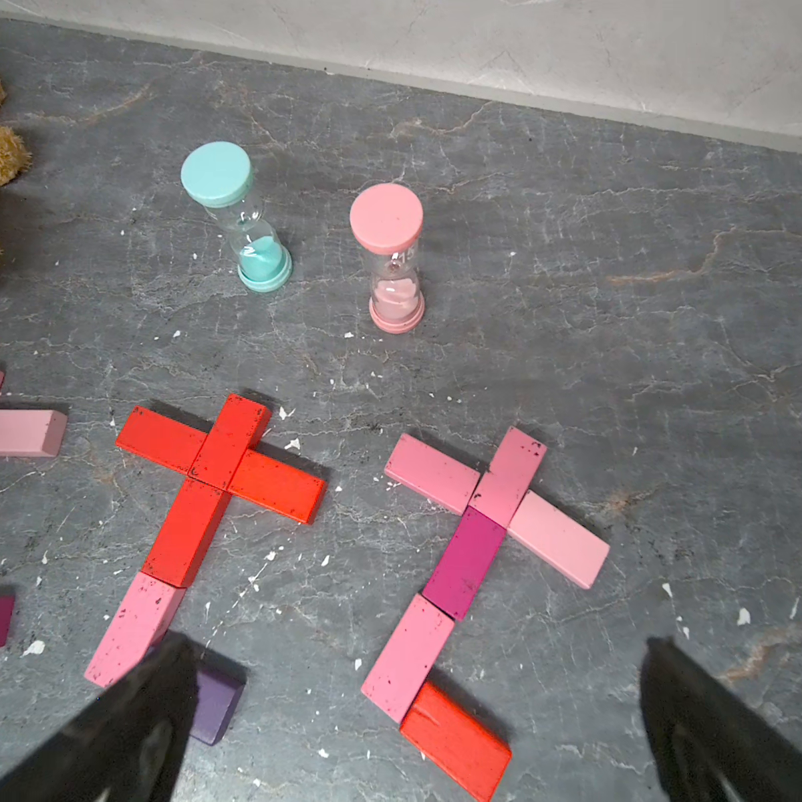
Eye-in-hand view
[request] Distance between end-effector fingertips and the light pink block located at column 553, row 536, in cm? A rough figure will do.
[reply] Estimated at 21 cm.
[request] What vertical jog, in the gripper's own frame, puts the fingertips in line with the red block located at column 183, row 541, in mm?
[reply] The gripper's vertical error to the red block located at column 183, row 541, expressed in its own frame, is 117 mm down.
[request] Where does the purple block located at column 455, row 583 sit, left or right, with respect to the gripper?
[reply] Looks like right.
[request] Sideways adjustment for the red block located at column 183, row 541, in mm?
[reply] My estimate is 157 mm to the left.
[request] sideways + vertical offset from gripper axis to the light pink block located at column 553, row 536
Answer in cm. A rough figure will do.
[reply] Shift 8 cm to the right and 11 cm down.
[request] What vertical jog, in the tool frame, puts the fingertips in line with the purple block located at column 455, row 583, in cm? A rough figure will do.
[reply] The up/down offset of the purple block located at column 455, row 583 from the tool axis, in the gripper frame, is 13 cm down.
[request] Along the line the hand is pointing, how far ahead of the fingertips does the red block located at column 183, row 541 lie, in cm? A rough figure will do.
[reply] Approx. 16 cm.
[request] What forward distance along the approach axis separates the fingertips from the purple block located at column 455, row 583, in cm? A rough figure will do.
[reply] 14 cm in the pointing direction.
